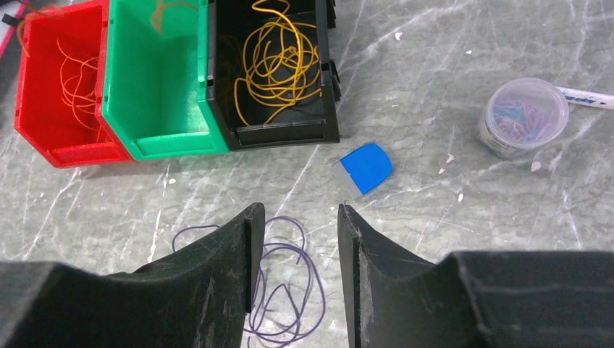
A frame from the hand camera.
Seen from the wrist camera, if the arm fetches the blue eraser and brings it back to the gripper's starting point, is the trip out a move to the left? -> no
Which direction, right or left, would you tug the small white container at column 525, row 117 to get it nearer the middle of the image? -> left
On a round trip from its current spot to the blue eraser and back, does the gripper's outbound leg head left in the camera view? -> no
